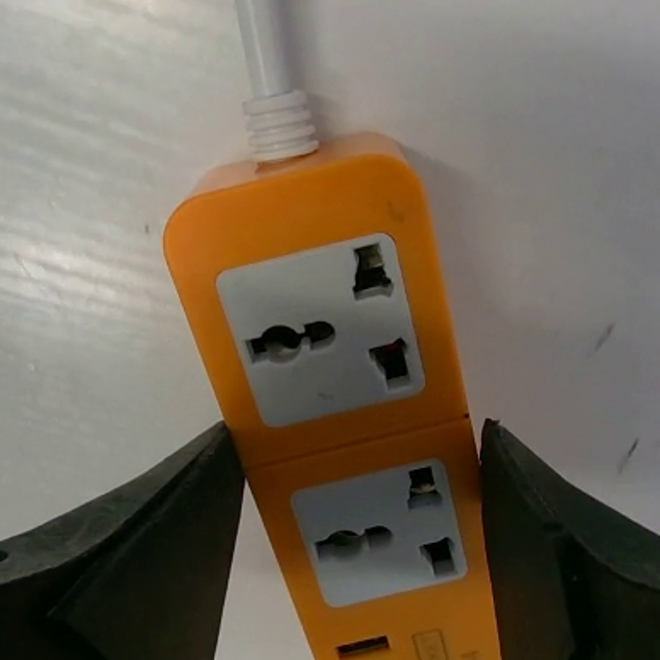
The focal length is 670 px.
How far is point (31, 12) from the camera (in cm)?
12.8
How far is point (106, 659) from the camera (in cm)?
7.7
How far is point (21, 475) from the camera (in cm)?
16.8
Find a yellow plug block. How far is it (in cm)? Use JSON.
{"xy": [305, 261], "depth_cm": 11.9}
